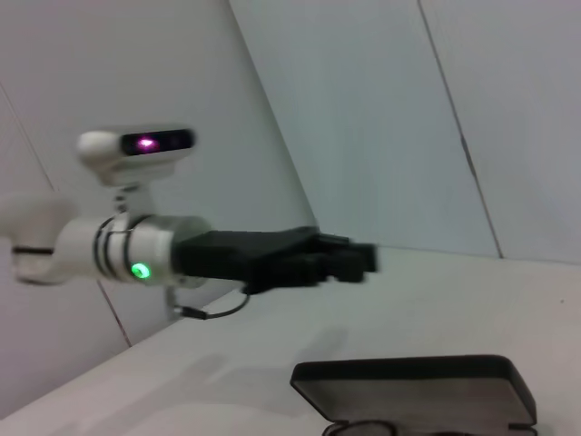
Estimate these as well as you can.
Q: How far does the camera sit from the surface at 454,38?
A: 58.1 centimetres
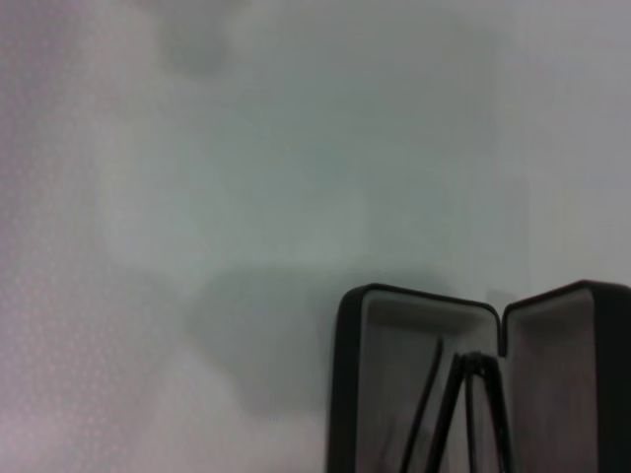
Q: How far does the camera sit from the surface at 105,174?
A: 19.5 centimetres
